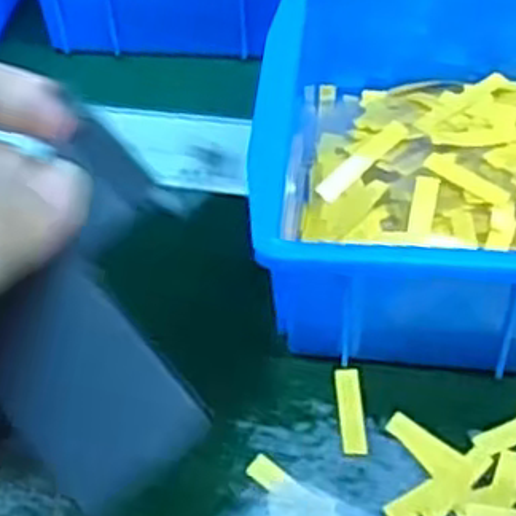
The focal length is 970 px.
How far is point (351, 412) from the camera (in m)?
0.30
